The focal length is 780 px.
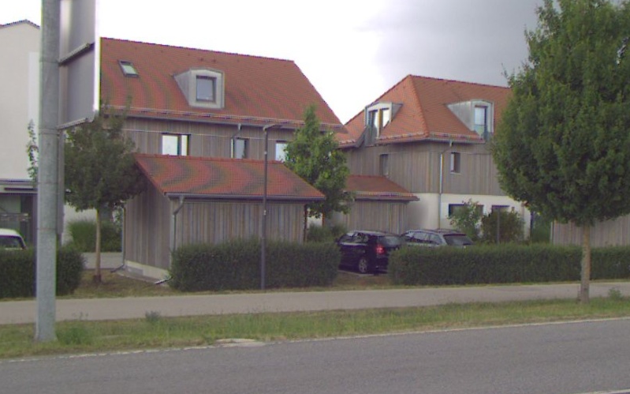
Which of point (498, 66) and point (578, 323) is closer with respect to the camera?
point (578, 323)

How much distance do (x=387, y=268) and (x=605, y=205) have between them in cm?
703

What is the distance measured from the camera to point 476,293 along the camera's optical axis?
19647 millimetres

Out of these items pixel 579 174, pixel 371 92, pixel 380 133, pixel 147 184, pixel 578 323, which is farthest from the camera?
pixel 371 92

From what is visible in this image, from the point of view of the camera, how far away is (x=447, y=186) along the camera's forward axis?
147ft

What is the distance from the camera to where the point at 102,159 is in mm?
22387

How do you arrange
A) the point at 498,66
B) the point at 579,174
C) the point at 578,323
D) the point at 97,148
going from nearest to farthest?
the point at 578,323, the point at 579,174, the point at 498,66, the point at 97,148

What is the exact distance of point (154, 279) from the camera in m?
21.1

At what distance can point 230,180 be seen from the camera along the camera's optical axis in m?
22.6

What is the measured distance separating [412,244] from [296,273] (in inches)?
158

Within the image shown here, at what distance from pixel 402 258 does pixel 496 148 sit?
5543mm

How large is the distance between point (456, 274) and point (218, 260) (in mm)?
8238

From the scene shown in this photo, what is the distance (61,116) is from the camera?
11.7 metres

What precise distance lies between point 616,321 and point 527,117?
7577 millimetres

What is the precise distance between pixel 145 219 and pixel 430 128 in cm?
2322

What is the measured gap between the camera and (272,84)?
136 ft

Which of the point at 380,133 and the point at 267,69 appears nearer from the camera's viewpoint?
the point at 267,69

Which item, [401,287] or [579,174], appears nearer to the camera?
[579,174]

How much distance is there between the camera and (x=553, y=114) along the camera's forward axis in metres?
18.5

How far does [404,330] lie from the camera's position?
10212 millimetres

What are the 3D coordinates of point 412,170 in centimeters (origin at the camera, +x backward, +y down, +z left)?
(-4478, -143, -564)

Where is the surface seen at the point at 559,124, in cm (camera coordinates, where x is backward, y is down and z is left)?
(-1735, -153, -542)

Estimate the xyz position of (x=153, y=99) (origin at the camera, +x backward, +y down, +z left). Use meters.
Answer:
(-35.71, -4.29, 7.41)
